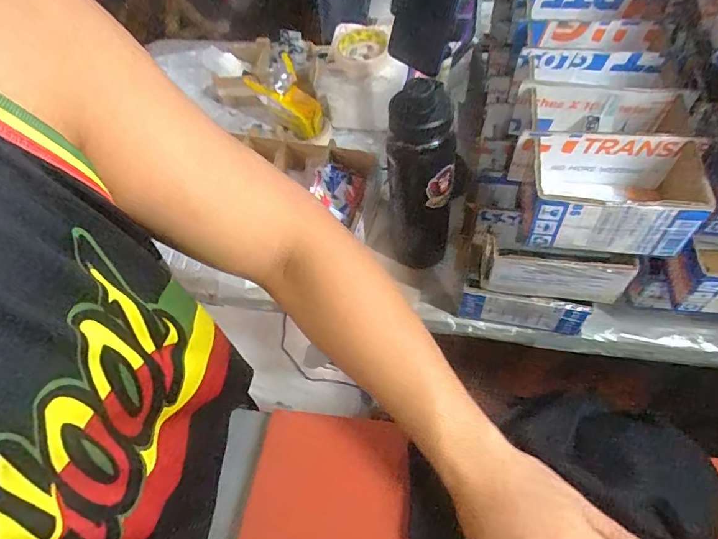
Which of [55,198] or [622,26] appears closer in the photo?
[55,198]

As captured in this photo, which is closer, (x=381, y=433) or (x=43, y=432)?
(x=43, y=432)

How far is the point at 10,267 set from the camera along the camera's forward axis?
0.178 m

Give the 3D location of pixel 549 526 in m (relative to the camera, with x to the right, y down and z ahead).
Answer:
(0.125, 0.168, 0.281)

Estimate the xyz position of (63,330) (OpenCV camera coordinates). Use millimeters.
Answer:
(-122, 26, 196)

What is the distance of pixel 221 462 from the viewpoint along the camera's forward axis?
0.410 metres

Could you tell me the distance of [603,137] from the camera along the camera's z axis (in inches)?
17.13

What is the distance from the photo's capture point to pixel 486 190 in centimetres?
55.5

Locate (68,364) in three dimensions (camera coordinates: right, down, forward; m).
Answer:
(-0.123, 0.041, 0.201)

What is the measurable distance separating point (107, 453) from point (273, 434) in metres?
0.211

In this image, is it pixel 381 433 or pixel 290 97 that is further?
pixel 290 97

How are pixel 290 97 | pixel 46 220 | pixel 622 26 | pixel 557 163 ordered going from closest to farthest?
pixel 46 220, pixel 557 163, pixel 622 26, pixel 290 97

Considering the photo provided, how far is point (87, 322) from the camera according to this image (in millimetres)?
209

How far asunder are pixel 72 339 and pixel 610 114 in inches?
21.17

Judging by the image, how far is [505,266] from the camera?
0.477 metres

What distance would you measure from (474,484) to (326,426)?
0.158 metres

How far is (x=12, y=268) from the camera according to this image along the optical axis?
17.8cm

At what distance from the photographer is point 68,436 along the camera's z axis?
0.209 m

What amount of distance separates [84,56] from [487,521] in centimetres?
34.8

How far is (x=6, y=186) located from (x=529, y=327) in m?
0.549

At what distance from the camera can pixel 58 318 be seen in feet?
0.635

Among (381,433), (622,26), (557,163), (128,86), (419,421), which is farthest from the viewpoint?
(622,26)

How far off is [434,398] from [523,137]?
282 mm
